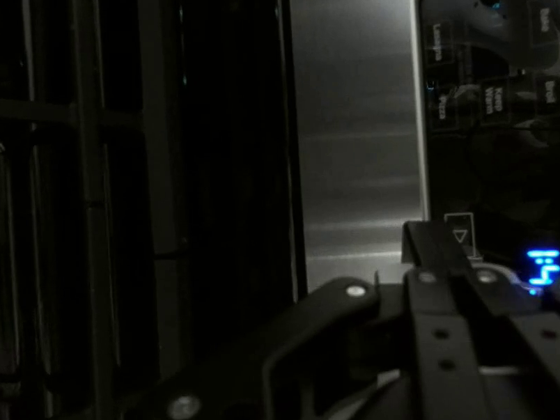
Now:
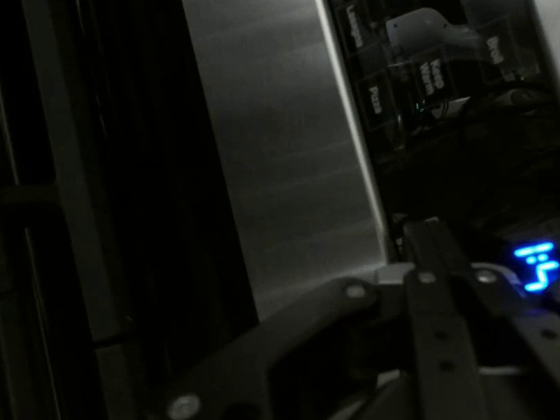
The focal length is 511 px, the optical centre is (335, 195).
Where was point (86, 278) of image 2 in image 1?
[156, 200]
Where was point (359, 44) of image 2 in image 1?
[439, 57]
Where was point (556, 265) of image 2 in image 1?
[558, 266]
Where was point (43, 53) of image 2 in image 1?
out of view
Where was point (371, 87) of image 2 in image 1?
[442, 94]
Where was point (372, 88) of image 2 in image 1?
[443, 95]
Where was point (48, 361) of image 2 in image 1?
[119, 263]
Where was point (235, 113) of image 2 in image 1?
[319, 90]
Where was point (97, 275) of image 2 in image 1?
[165, 199]
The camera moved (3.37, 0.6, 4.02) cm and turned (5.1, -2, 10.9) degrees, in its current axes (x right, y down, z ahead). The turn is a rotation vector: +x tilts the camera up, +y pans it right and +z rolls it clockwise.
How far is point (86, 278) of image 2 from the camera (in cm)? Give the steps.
Match in image 1: (156, 200)
Lens distortion: small
Corrected for the turn = (156, 200) rotated by (-5.1, 2, -10.9) degrees = (183, 277)
Parallax in x = 183 - 86 = 97 px
Pixels from centre = 183 - 335 = -152 px
Depth = (focal length × move right - pixels from centre × move ahead) / parallax = (511 × 3.37 - (-152) × 4.02) / 97 = (1722.07 - (-611.04)) / 97 = 2333.11 / 97 = 24.1 cm
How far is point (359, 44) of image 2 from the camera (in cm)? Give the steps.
Match in image 1: (439, 57)
Lens distortion: small
Corrected for the turn = (439, 57) rotated by (-5.1, 2, -10.9) degrees = (432, 85)
Parallax in x = 432 - 359 = 73 px
Pixels from centre = 432 - 335 = 97 px
Depth = (focal length × move right - pixels from centre × move ahead) / parallax = (511 × 3.37 - 97 × 4.02) / 73 = (1722.07 - 389.94) / 73 = 1332.13 / 73 = 18.2 cm
